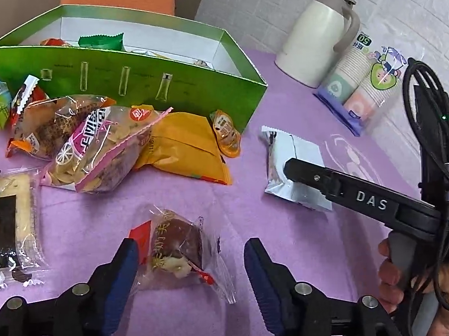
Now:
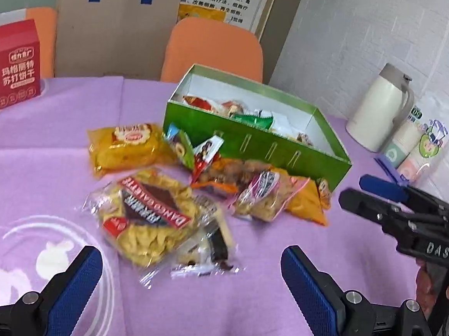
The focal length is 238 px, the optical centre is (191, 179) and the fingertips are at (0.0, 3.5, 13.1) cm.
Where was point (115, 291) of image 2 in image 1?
out of view
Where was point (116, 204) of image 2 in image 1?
out of view
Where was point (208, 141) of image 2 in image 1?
[23, 85]
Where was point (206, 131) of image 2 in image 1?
[33, 73]
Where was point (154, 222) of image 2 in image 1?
out of view
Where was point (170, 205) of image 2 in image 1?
out of view
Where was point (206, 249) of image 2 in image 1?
out of view
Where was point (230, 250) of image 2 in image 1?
[23, 248]
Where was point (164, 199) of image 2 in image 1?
out of view
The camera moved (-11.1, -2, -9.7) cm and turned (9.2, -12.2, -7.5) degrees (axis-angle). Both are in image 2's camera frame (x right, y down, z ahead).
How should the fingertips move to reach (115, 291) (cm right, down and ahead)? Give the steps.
Same point in image 1: out of view, so can't triangulate
Depth by eye ≈ 17.3 cm
Right of the camera ≈ -6.2 cm
Down from the camera ≈ 9.2 cm
From the fingertips = (right, down, depth) - fingertips = (-6.2, 9.2, 17.3) - (0.0, 3.5, 13.1) = (-6.2, 5.7, 4.2) cm
Between the fingers? no
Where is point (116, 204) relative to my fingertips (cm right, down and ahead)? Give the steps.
Same point in image 1: out of view, so can't triangulate
Depth by eye ≈ 20.1 cm
Right of the camera ≈ -6.6 cm
Down from the camera ≈ 2.2 cm
From the fingertips = (right, down, depth) - fingertips = (-6.6, 2.2, 20.1) - (0.0, 3.5, 13.1) = (-6.6, -1.3, 7.0) cm
Between the fingers? no
